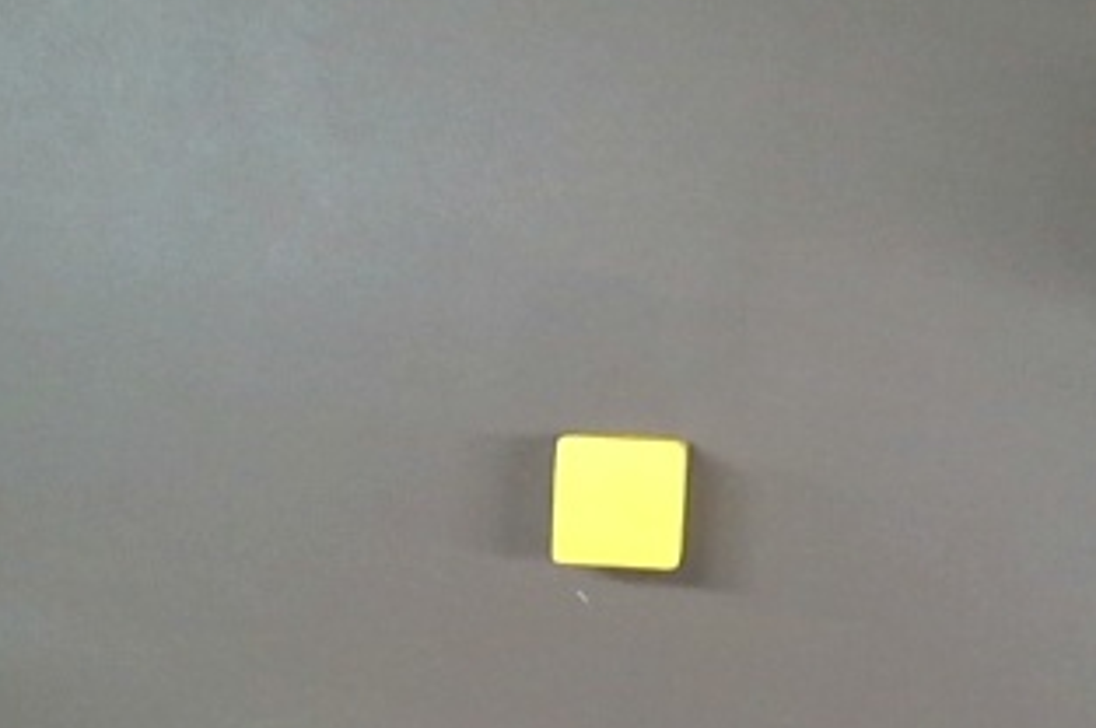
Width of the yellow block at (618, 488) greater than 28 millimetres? yes
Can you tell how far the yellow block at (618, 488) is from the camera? around 52.0 centimetres
